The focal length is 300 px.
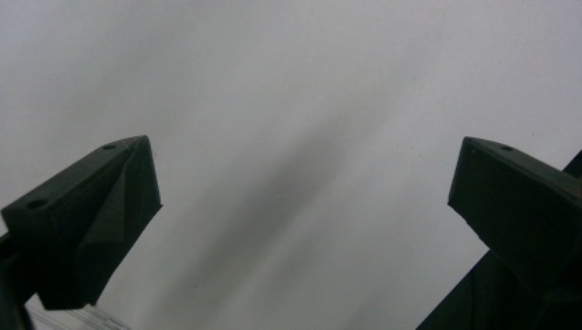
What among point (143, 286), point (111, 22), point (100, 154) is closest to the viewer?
point (100, 154)

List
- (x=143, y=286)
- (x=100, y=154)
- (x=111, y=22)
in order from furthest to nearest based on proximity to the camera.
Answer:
(x=143, y=286) → (x=111, y=22) → (x=100, y=154)

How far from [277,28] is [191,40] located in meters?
0.039

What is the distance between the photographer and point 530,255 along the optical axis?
6.9 centimetres

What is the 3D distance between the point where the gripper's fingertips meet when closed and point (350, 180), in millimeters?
53

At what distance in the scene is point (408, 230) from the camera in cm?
16.1

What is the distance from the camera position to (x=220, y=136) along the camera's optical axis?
0.142 meters

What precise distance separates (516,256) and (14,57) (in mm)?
193

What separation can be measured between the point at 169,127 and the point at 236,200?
0.047m

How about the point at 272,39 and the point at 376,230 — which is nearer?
the point at 272,39

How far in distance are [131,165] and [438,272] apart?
166mm

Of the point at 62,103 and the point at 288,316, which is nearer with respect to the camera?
the point at 62,103

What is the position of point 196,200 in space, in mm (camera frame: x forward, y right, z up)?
(145, -46, -17)

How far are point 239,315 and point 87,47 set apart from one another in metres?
0.147

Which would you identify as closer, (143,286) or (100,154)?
(100,154)

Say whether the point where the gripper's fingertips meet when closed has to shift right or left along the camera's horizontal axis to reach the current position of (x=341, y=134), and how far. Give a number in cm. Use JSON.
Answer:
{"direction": "right", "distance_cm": 2.0}

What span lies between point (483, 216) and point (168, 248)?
0.134 m

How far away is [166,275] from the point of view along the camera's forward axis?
0.488 feet

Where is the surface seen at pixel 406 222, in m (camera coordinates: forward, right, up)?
(0.160, 0.062, -0.031)

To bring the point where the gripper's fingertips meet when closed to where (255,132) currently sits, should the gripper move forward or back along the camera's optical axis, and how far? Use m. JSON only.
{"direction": "forward", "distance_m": 0.036}

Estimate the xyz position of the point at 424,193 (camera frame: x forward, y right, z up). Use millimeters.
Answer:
(159, 71, -15)

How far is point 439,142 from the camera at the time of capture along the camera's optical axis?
15.5 cm

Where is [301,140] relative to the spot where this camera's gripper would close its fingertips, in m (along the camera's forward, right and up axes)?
(0.039, 0.000, 0.007)

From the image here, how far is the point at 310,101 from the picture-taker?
5.67 inches

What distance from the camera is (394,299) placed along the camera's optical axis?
0.546 ft

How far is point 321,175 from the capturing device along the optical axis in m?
0.151

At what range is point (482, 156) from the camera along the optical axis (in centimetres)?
8.2
